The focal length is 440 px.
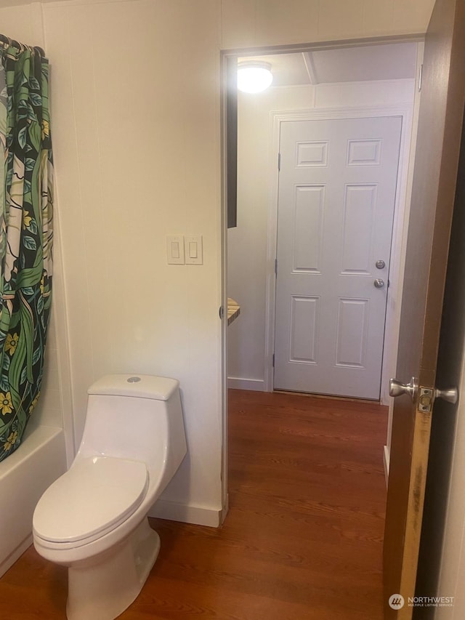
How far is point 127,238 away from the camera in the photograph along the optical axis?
1854 mm

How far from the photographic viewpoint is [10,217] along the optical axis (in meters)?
1.70

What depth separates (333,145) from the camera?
3027 millimetres

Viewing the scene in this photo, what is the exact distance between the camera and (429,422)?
1.04 m

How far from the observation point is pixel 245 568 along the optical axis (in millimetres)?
1773

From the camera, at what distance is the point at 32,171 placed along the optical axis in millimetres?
1731

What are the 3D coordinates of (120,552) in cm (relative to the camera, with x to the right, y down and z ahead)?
(-40, 87, 157)

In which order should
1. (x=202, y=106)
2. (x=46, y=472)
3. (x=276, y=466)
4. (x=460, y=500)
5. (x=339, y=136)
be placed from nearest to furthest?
(x=460, y=500)
(x=202, y=106)
(x=46, y=472)
(x=276, y=466)
(x=339, y=136)

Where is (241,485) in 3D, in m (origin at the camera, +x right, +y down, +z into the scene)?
(0.05, 0.92, 2.30)

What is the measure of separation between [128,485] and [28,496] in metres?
0.60

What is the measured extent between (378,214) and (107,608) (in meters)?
2.70

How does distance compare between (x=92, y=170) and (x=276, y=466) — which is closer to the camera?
(x=92, y=170)

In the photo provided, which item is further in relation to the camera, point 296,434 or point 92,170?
point 296,434

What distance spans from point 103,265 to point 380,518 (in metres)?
1.72

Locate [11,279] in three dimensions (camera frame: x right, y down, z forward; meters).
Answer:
(-0.86, -0.12, 1.72)

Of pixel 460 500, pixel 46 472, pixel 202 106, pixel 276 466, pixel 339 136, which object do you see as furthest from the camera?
pixel 339 136

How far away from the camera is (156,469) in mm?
1700

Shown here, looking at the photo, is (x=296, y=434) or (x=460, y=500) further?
(x=296, y=434)

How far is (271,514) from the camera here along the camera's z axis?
81.9 inches

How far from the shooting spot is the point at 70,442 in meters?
2.10

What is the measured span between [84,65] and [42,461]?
1.68m

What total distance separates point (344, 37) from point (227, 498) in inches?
77.6

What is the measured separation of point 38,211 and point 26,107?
392 millimetres
